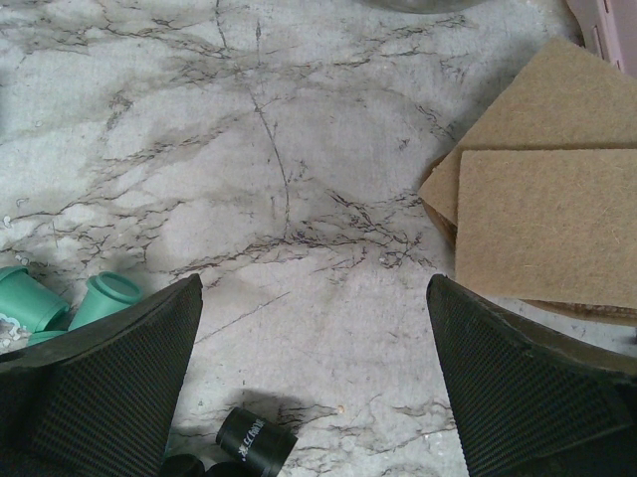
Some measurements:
- Depth to the point at (97, 373), please. Give it in centimeters. Answer in JSON.
- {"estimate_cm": 8.1}
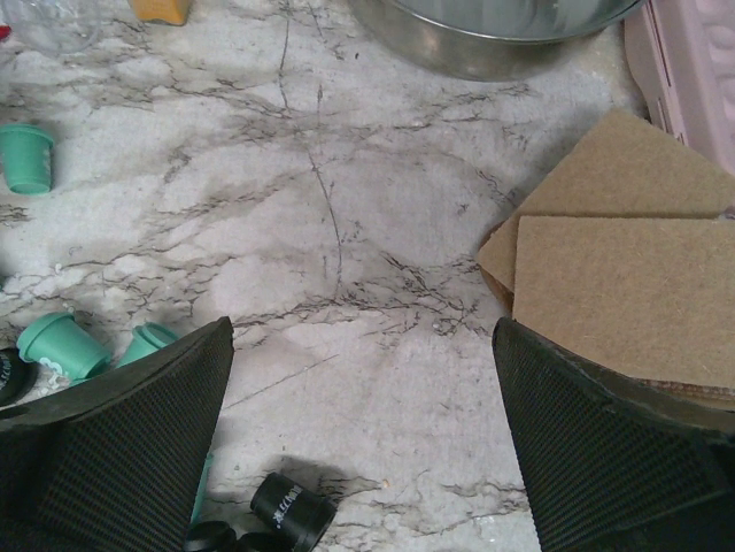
- Depth to the point at (140, 155), please. Give it in centimeters. Answer in JSON.
- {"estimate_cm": 34.4}
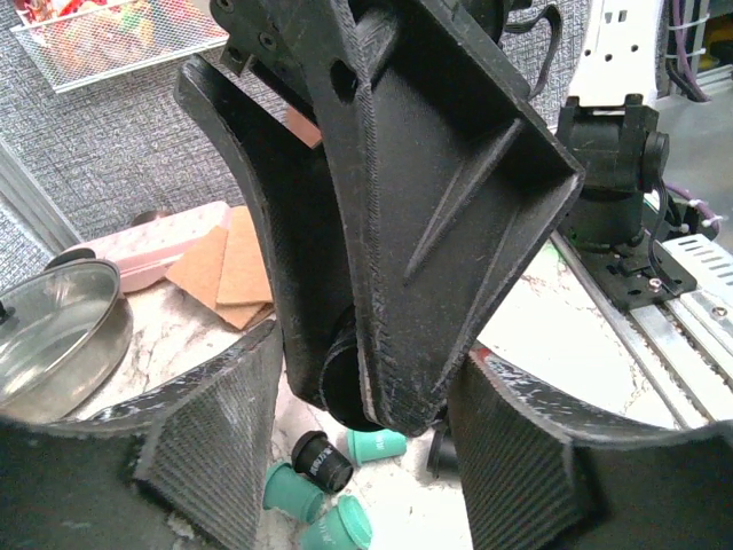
- Depth to the point at (401, 408), please. Give it in centimeters. Answer in JSON.
- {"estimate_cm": 11.2}
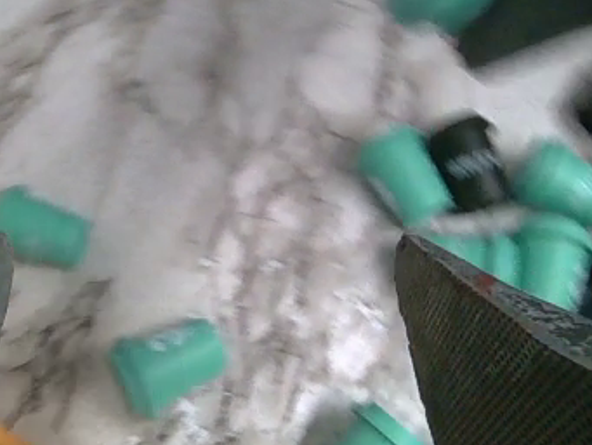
- Depth to the point at (434, 223), please. Give it in centimeters. Answer in JSON.
- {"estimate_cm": 33.4}
